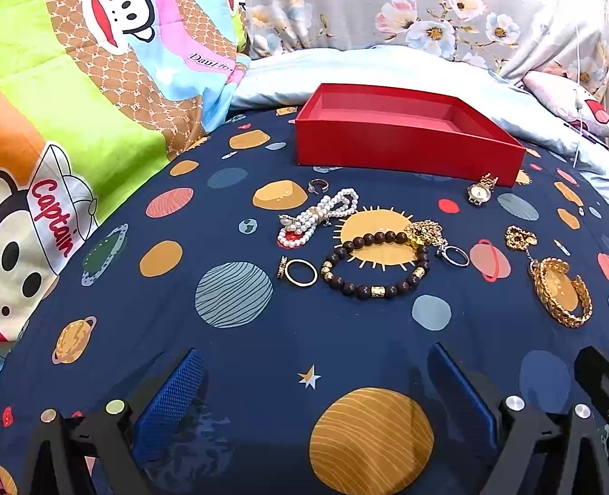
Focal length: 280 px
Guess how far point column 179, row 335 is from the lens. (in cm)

13.8 cm

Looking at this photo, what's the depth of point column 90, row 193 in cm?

22.1 cm

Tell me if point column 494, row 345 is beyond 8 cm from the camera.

yes

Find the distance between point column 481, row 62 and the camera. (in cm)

85.4 cm

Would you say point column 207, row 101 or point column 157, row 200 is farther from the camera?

point column 207, row 101

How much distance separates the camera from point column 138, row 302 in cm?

15.5 cm

